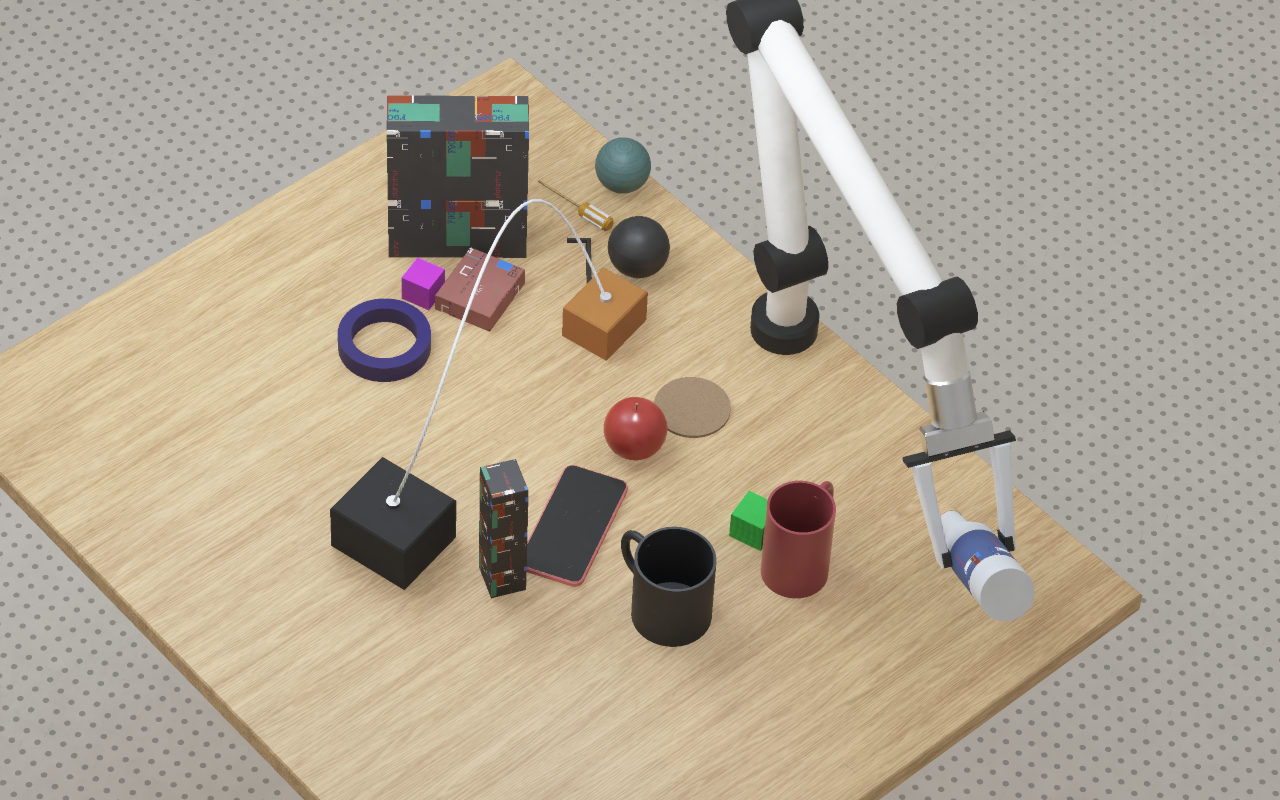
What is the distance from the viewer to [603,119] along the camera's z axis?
19.173ft

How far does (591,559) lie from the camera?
434.8cm

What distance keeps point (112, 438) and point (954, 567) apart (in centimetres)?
95.8

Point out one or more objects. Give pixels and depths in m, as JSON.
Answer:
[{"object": "coaster", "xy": [693, 406], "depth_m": 4.502}, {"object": "mug", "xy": [798, 538], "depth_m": 4.254}]

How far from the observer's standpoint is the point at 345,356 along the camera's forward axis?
451.2 cm

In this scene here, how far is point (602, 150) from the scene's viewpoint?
184.51 inches

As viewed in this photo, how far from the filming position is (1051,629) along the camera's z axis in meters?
4.32

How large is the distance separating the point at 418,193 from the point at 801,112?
52.1 cm

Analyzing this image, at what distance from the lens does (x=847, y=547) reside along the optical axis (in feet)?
14.38

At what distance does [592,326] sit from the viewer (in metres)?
4.52

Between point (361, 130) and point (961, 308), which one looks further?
point (361, 130)

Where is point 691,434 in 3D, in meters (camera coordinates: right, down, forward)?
(0.058, 0.039, 4.475)

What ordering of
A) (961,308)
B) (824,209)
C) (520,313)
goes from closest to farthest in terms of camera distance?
(961,308) → (520,313) → (824,209)

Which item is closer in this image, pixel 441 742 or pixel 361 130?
pixel 441 742

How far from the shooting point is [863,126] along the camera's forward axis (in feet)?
19.21

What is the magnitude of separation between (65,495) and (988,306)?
5.572 ft

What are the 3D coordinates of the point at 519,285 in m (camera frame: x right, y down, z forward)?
(-0.140, -0.133, 4.602)

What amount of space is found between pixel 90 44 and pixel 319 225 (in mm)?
1354
